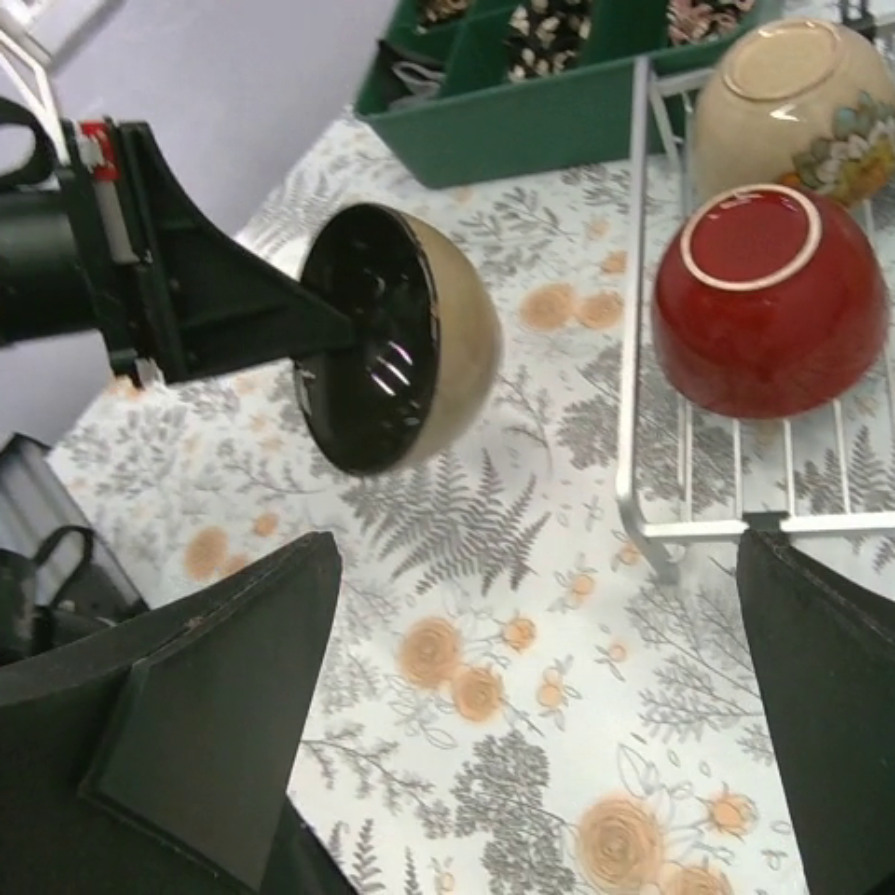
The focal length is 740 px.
Would the centre of the photo get closer to the dish rack at <834, 470> if the dish rack at <834, 470> were nudged slightly leftward? Format: JSON Answer: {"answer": "yes"}
Suppose the photo fades out column by column, beginning on the left. Is the beige flower-embossed bowl at <800, 107> gone before the middle of the picture? Format: JSON Answer: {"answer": "no"}
